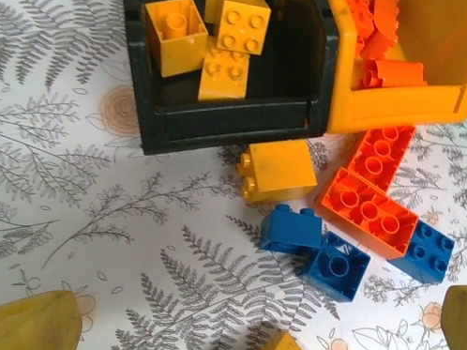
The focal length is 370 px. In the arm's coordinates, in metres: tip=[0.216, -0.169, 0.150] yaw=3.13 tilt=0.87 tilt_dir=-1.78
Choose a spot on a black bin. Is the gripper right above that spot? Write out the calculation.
Black bin: pixel (233, 123)
Going straight down, the gripper lands at: (206, 316)
Gap right in the picture ≈ 0.007 m
Gap up in the picture ≈ 0.108 m
Picture right, in the arm's axes = (cos(yaw), sin(yaw)) = (cos(3.13), sin(3.13)) = (-1.000, 0.012)
Picture up, in the arm's axes = (-sin(yaw), cos(yaw)) = (-0.012, -1.000)
Move = gap right * picture right + gap up * picture up = 0.007 * (-1.000, 0.012) + 0.108 * (-0.012, -1.000) = (-0.008, -0.108) m
Goal = tip + move = (0.216, -0.169) + (-0.008, -0.108) = (0.208, -0.277) m
Distance to move = sqrt((-0.008)^2 + (-0.108)^2) = 0.108 m
Lined up (within 0.02 m)? 0.108 >= 0.02, so no
